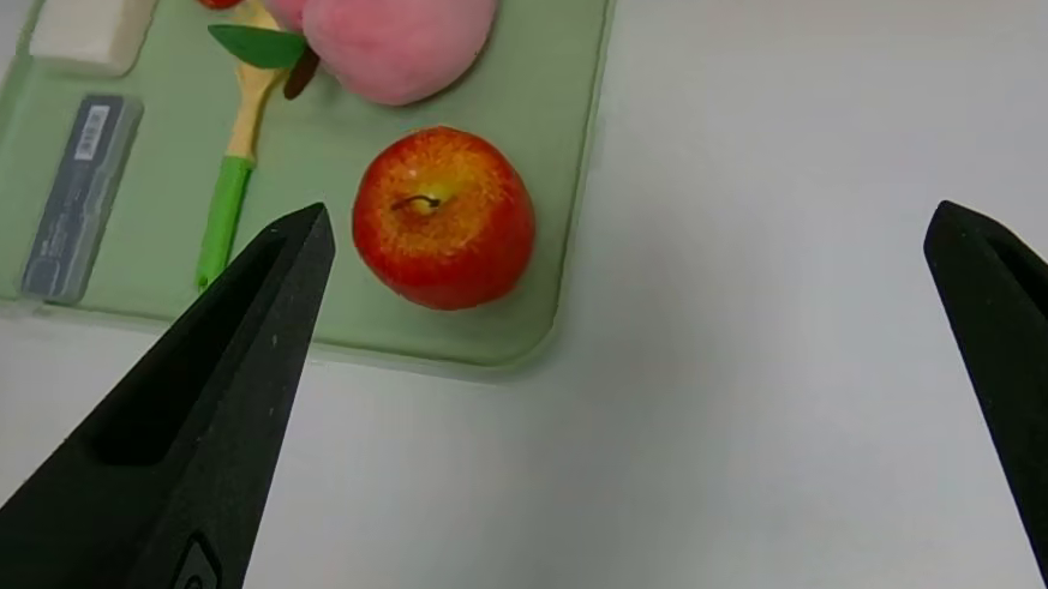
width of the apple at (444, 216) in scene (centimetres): 7.9
